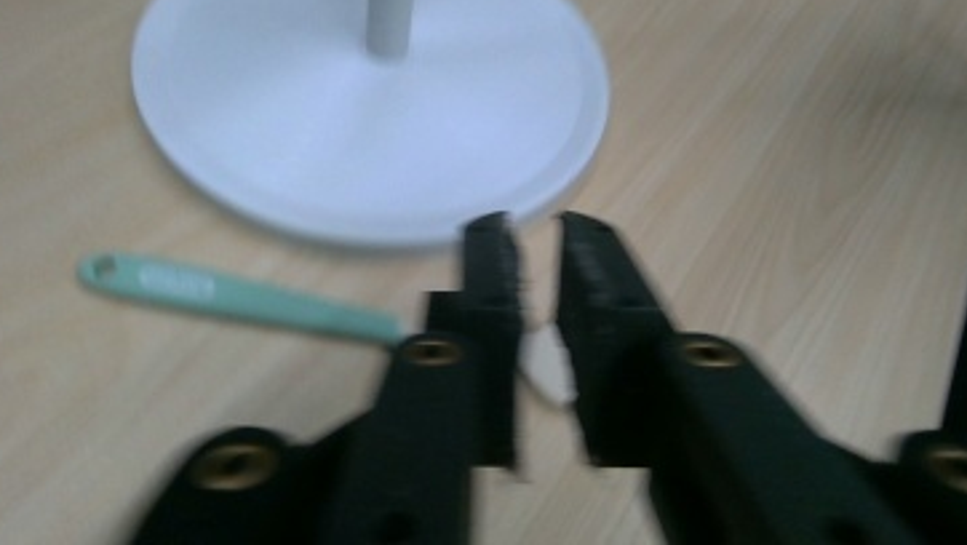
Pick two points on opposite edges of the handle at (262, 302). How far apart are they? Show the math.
True span ≈ 10.6 cm
Edges: (81, 266), (398, 330)
Span in pixels = √((398 - 81)² + (330 - 266)²) = 323 px
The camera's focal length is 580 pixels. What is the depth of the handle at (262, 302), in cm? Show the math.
Distance from the camera = focal length × true span / span in pixels = 580 × 10.6 / 323 = 19.0 cm
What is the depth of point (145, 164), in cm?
22.2
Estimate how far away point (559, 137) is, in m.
0.254
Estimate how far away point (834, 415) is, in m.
0.214
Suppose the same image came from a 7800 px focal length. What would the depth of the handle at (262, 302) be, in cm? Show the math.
Distance from the camera = focal length × true span / span in pixels = 7800 × 10.6 / 323 = 256.0 cm
